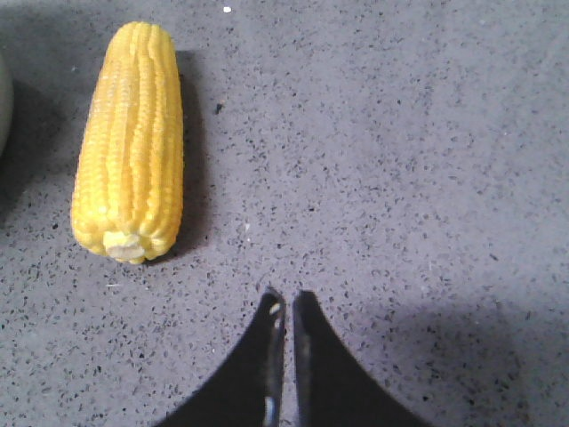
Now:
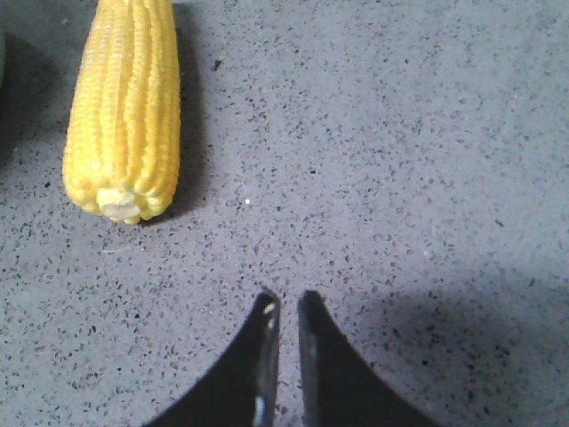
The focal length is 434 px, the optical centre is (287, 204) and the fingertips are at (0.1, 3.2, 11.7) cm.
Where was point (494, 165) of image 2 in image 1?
[487, 200]
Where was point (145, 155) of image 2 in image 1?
[150, 198]
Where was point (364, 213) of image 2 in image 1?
[361, 249]
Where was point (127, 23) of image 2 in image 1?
[133, 73]
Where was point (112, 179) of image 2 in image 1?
[118, 222]
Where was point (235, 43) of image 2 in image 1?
[235, 87]
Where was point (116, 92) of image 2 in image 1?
[123, 139]
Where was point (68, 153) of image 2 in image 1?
[76, 198]
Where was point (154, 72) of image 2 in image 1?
[158, 119]
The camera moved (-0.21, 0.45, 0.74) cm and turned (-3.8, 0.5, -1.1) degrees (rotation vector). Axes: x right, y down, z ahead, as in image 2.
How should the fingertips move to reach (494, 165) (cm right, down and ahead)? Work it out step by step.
Match in image 1: (487, 200)
Lens distortion: small
Corrected for the turn = (487, 200) rotated by (3.8, -0.5, 1.1) degrees = (483, 175)
Disparity in x = 483 - 494 = -11 px
Pixels from centre = 483 - 287 = 196 px
Depth = (focal length * move right - pixels from centre * move ahead) / disparity = (434 * (-0.21) - 196 * 0.74) / (-11) = (-91.14 - 145.04) / (-11) = -236.18 / (-11) = 21.5 cm
Right of the camera ~ 10.1 cm
Down from the camera ~ -1.9 cm
From the fingertips = (right, down, depth) - fingertips = (10.1, -1.9, 21.5) - (0.1, 3.2, 11.7) = (10.0, -5.1, 9.8) cm
Is that point where the fingertips would close? no
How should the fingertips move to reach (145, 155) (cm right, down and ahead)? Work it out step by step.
Match in image 1: (150, 198)
Lens distortion: small
Corrected for the turn = (150, 198) rotated by (3.8, -0.5, 1.1) degrees = (146, 166)
Disparity in y = 166 - 155 = 11 px
Pixels from centre = 166 - 204 = -38 px
Depth = (focal length * move down - pixels from centre * move ahead) / disparity = (434 * 0.45 - (-38) * 0.74) / 11 = (195.3 - (-28.12)) / 11 = 223.42 / 11 = 20.3 cm
Right of the camera = (x - centre x) * depth / focal length = (145 - 287) * 20.3 / 434 = -6.6 cm
Down from the camera = (y - centre y) * depth / focal length = (155 - 204) * 20.3 / 434 = -2.3 cm
From the fingertips = (right, down, depth) - fingertips = (-6.6, -2.3, 20.3) - (0.1, 3.2, 11.7) = (-6.7, -5.5, 8.6) cm
Is that point where the fingertips would close? no
